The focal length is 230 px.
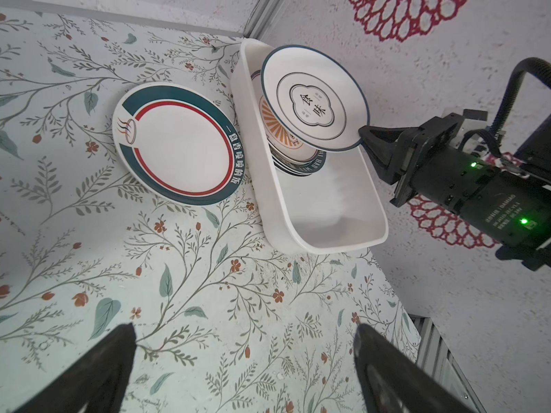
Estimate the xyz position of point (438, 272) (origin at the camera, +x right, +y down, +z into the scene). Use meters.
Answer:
(0.327, 0.126, 0.517)

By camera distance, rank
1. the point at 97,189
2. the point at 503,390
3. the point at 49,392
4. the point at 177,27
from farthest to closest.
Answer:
the point at 503,390 → the point at 177,27 → the point at 97,189 → the point at 49,392

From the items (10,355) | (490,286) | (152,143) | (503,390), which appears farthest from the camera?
(503,390)

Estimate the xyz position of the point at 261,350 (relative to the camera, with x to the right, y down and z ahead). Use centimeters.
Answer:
(-1.9, 16.5, 28.5)

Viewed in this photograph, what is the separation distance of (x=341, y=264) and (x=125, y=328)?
39.9 centimetres

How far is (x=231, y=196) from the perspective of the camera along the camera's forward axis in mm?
332

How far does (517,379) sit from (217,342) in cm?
59.3

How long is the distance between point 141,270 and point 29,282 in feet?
0.28

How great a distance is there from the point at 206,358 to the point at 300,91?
0.34 m

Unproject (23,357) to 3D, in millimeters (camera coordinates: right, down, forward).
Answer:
(-191, 108, 153)

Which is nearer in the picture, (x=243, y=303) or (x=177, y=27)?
(x=243, y=303)

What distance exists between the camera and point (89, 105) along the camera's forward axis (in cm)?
24.3

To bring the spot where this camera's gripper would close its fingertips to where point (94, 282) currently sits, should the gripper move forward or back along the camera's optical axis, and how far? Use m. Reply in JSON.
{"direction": "forward", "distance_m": 0.100}

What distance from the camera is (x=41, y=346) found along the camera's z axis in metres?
0.16

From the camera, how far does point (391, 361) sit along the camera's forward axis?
0.245 feet

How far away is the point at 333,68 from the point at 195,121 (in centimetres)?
22.5

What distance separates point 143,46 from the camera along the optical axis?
0.32 meters

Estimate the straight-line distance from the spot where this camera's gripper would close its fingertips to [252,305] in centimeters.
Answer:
21.5

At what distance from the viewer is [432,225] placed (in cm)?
49.4

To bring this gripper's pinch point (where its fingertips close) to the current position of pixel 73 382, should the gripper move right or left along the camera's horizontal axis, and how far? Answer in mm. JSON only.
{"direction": "left", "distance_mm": 44}

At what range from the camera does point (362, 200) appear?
0.46 meters

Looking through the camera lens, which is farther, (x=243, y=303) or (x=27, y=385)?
(x=243, y=303)

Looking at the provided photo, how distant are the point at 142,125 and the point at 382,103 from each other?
1.416 ft

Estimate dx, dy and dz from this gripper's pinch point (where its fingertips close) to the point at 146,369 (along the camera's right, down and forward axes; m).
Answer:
(-0.109, 0.094, 0.109)

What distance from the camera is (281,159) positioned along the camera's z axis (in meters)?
0.38

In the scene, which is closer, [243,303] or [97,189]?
[97,189]

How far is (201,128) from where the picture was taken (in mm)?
338
